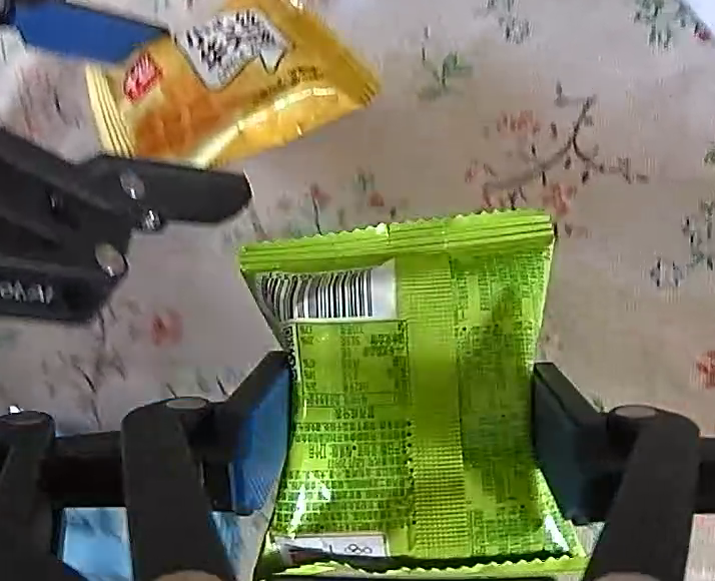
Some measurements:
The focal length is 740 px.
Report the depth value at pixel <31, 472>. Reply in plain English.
Its depth is about 7.8 centimeters.
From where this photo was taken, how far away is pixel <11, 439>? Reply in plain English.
Estimated at 8.4 centimeters.
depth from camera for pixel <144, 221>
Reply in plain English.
That's 17.0 centimeters.
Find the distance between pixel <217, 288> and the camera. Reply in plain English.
About 22.6 centimeters from the camera.
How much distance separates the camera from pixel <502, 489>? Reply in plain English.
That's 13.1 centimeters.
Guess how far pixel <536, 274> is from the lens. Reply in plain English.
It's 14.1 centimeters away.
